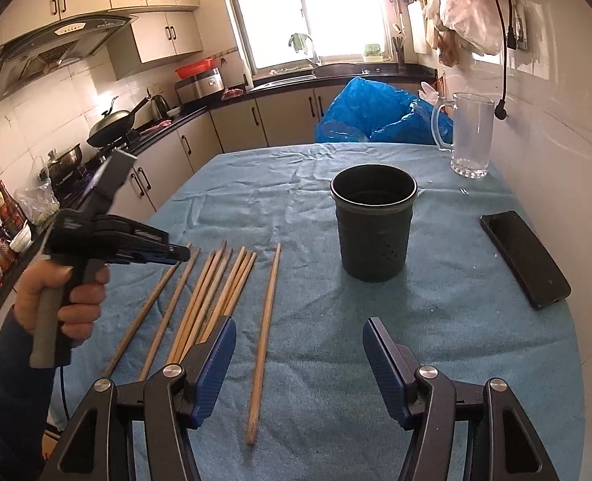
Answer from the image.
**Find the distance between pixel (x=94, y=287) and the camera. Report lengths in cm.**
Somewhere near 17.6 centimeters.

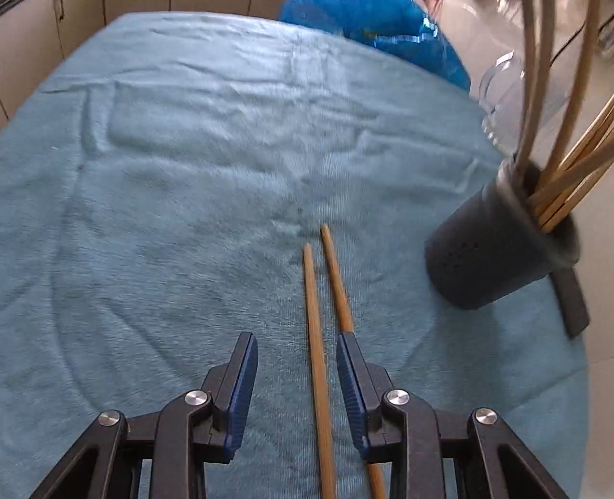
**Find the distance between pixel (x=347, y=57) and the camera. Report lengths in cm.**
Somewhere near 34.1 centimeters.

